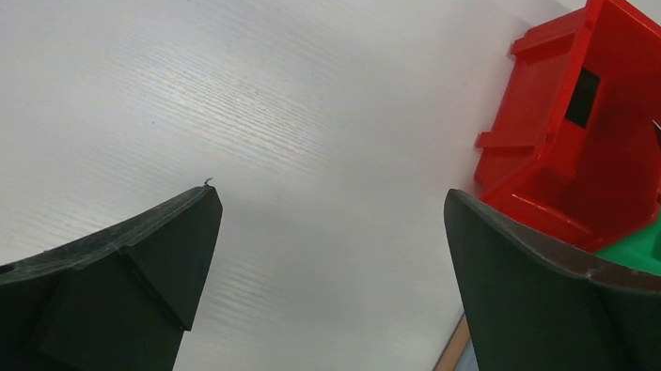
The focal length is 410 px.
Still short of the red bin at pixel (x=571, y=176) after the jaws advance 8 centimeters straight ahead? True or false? true
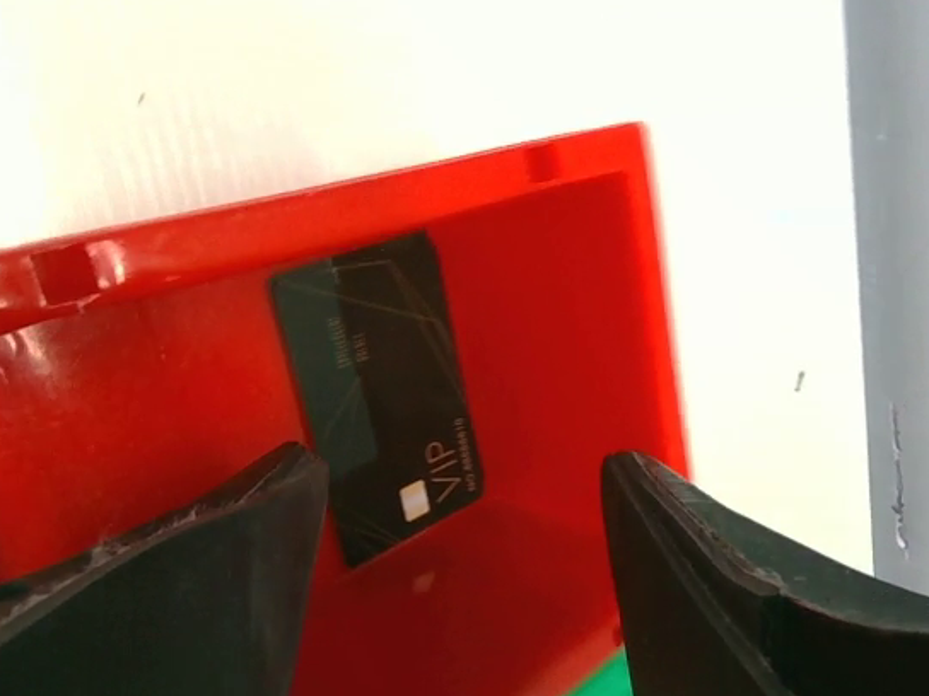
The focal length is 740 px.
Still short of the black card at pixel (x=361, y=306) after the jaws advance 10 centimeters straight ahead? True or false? false
